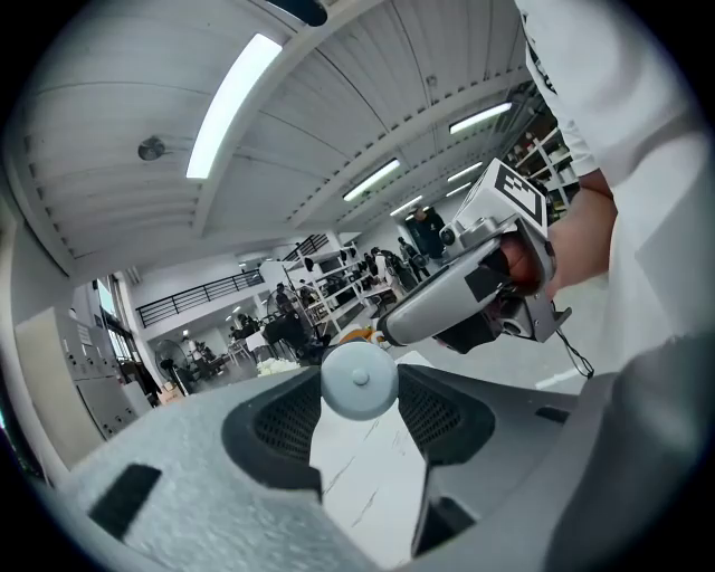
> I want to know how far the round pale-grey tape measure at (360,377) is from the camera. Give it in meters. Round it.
~0.1 metres
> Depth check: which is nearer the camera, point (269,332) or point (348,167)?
point (348,167)
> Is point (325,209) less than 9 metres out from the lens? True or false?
true
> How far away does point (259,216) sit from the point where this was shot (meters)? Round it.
~2.7 metres
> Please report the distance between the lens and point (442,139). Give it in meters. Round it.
~2.7 metres
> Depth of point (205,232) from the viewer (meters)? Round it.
~2.0 metres
